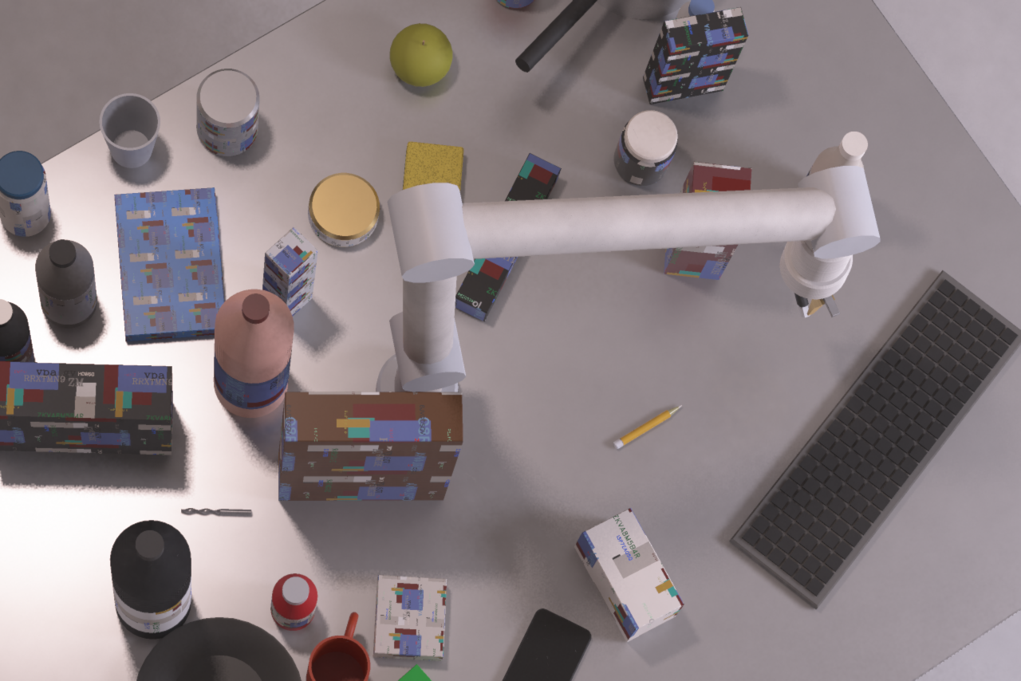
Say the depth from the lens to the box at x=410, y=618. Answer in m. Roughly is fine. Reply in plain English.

The box at x=410, y=618 sits 3.6 m from the camera.

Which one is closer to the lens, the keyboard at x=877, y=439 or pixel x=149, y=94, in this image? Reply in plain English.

Looking at the keyboard at x=877, y=439 and pixel x=149, y=94, what sits nearer the lens is the keyboard at x=877, y=439.

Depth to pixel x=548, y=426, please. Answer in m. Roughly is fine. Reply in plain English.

The distance from the camera to pixel x=548, y=426 is 3.7 m.

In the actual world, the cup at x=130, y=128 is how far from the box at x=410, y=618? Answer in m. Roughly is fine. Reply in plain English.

Between the cup at x=130, y=128 and the box at x=410, y=618, the distance is 0.7 m.

